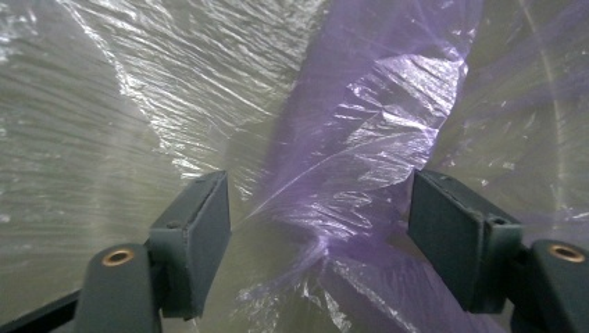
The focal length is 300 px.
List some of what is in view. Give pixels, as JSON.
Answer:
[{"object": "bag", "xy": [354, 160]}]

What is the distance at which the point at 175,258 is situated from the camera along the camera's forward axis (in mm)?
78

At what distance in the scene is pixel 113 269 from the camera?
0.222ft

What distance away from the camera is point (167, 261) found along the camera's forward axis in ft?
0.255

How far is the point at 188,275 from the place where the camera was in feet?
0.260
